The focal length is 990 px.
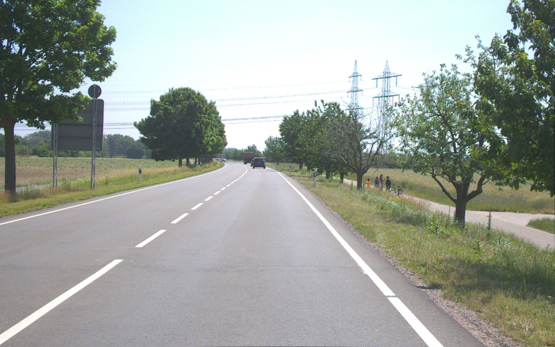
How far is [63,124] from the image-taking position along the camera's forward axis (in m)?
43.1

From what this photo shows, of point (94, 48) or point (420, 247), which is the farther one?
point (94, 48)

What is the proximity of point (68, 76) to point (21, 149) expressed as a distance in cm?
339

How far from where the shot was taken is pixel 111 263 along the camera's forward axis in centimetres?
1392

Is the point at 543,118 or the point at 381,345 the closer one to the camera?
the point at 381,345

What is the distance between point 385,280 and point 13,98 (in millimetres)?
25131

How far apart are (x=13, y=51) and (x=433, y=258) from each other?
74.7ft

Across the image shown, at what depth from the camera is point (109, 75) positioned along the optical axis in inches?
1468

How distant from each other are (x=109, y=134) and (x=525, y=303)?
3423 centimetres

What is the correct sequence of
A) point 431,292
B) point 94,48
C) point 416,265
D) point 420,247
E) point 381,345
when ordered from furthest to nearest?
point 94,48 → point 420,247 → point 416,265 → point 431,292 → point 381,345

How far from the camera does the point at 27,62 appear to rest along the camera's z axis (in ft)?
112

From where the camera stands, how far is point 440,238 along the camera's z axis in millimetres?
20453

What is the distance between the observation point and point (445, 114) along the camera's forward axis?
27.4 metres

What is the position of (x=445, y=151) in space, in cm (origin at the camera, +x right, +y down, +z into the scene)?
(470, -51, 2731)

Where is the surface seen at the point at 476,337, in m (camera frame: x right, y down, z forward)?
(1.73, 1.43, 8.52)

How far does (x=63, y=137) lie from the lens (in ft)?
141

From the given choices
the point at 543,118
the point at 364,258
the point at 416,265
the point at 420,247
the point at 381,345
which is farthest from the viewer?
the point at 420,247

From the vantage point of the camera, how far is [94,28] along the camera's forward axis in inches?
1380

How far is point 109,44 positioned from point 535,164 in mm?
25096

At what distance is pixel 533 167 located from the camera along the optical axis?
15.1 m

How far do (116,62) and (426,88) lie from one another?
562 inches

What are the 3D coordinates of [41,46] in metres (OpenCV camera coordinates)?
(-8.23, -4.32, 34.81)

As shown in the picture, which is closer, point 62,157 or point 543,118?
point 543,118
